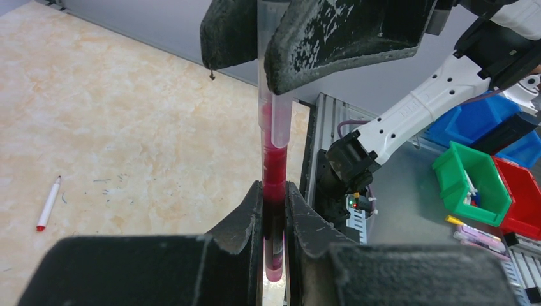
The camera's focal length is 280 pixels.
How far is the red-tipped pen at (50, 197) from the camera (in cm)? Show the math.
Actual size ≈ 8.6 cm
Endpoints: (39, 231), (58, 176)
Apparent size = sqrt((58 - 39)^2 + (231 - 176)^2) = 58 px
Depth = focal length * actual size / apparent size = 280 * 8.6 / 58 = 41.5 cm
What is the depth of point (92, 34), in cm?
63.2
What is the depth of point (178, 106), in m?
0.59
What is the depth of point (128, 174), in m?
0.46
